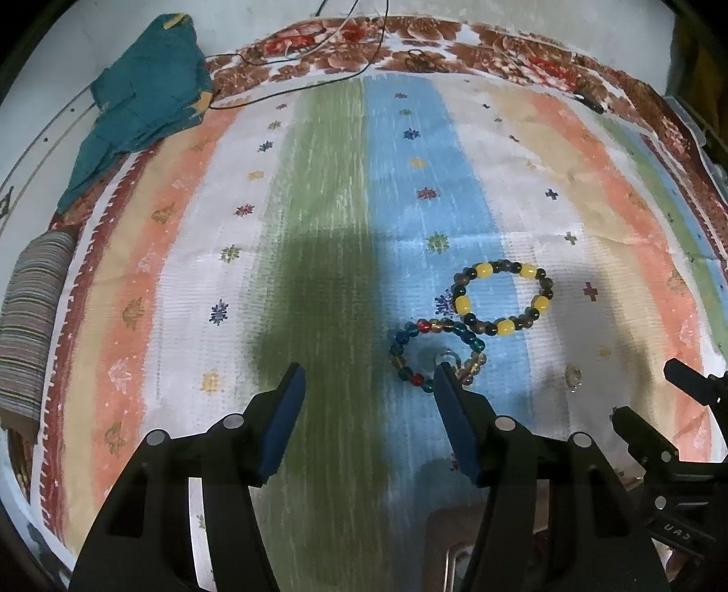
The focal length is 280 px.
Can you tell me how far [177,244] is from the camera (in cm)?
25.0

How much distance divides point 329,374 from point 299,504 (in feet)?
0.319

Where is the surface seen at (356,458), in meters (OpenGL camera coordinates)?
(-0.008, -0.104, -0.163)

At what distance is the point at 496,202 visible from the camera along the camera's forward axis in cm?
24.7

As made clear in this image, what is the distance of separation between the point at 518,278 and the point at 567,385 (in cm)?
9.8

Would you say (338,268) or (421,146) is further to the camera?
(421,146)

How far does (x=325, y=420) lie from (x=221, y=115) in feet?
1.744

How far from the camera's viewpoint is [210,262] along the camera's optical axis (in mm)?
235

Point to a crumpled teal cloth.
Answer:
(146, 91)

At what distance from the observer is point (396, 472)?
15.8cm

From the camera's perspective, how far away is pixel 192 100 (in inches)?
15.83

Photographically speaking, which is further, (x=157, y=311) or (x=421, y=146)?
(x=421, y=146)

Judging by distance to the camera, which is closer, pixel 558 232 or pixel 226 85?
pixel 558 232

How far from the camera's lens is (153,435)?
0.061 meters

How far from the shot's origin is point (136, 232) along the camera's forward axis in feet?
0.888

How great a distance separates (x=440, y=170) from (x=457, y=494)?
0.979 feet

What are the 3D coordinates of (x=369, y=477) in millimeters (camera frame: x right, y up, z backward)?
(0, -116, -157)

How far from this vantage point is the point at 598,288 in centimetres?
19.9
